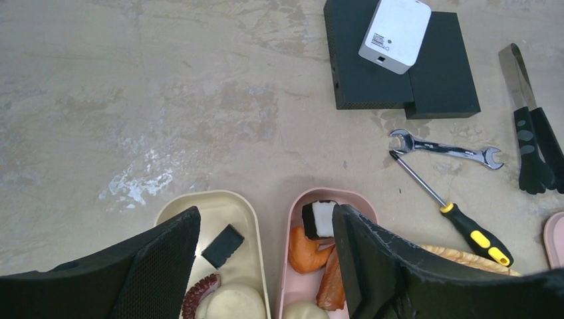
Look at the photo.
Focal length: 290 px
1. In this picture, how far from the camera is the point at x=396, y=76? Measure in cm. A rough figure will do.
It's 38 cm away.
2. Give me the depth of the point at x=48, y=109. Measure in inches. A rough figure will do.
Roughly 13 in from the viewpoint.
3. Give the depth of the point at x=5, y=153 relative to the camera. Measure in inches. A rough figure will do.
About 12 in.
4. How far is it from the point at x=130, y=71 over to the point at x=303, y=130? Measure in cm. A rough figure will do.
About 23 cm, straight-line.
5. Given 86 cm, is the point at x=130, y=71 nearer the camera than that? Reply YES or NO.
YES
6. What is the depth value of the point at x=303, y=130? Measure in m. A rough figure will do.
0.37 m or so.
